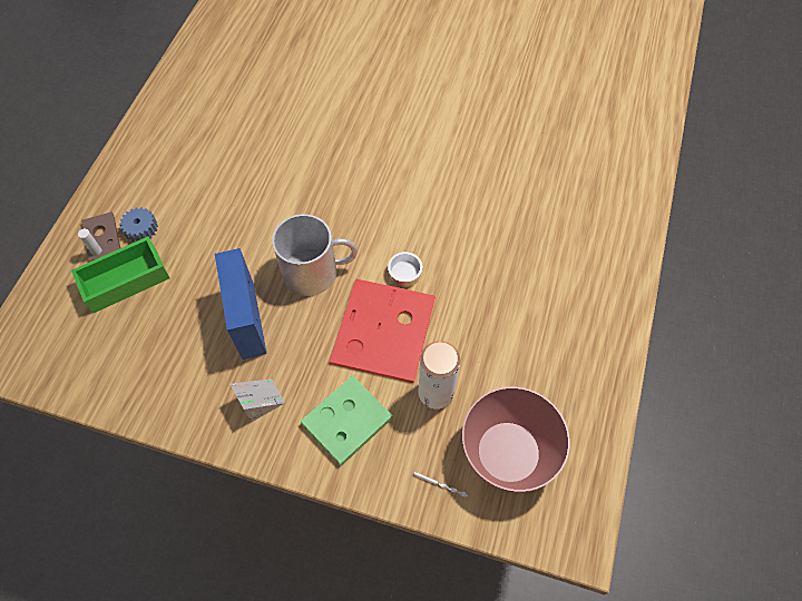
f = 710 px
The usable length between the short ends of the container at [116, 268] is 11.6 cm.
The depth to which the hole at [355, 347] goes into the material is 0.5 cm.
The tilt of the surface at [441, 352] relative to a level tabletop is 0 degrees.
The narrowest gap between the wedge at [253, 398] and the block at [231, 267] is 4.2 cm.
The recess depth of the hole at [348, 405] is 0.6 cm.
